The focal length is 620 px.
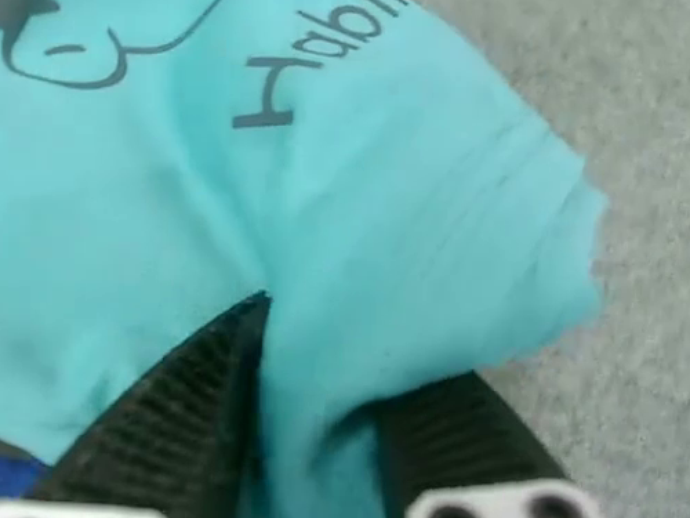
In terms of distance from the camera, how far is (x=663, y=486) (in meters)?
0.30

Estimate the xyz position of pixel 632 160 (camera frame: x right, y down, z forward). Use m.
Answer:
(0.134, -0.046, 0.295)

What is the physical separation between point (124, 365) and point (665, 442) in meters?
0.26

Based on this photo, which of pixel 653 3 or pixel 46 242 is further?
pixel 653 3

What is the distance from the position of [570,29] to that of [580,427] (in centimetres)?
17.7

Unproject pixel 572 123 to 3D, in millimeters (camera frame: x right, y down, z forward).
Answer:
(102, -61, 281)

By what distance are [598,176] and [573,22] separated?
70 mm

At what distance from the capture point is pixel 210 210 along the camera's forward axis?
0.14 meters

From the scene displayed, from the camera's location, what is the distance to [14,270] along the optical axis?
145 millimetres

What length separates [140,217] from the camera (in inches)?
5.84

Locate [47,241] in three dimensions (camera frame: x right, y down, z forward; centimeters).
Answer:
(-7.0, -0.4, 14.7)

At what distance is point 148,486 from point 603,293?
0.823ft

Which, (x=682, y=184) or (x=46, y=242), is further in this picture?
(x=682, y=184)

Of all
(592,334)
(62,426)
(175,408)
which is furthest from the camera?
(592,334)

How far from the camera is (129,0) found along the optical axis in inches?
6.12

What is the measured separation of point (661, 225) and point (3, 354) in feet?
0.92

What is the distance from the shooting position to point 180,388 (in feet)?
0.34

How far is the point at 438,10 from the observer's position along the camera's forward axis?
25.4cm

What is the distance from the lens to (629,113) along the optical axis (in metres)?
0.29

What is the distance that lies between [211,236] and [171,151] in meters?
0.02

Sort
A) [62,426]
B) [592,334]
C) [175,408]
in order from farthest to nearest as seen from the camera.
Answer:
1. [592,334]
2. [62,426]
3. [175,408]

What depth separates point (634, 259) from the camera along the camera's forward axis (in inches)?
11.65

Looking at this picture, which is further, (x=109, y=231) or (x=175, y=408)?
(x=109, y=231)
